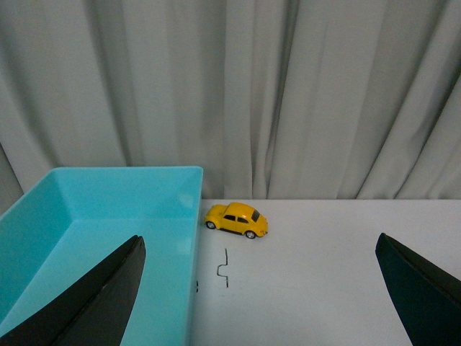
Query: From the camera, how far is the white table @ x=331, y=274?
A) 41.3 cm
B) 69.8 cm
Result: A
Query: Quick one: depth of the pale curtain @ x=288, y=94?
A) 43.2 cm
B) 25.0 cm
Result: A
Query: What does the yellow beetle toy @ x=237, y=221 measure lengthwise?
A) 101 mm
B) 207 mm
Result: A
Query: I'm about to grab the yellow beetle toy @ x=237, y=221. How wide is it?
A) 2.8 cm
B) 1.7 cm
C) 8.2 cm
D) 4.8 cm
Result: D
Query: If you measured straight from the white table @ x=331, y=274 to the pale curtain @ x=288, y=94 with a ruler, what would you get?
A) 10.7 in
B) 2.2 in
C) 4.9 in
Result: A
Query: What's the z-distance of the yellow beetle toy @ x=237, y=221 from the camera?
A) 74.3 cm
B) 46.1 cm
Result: B
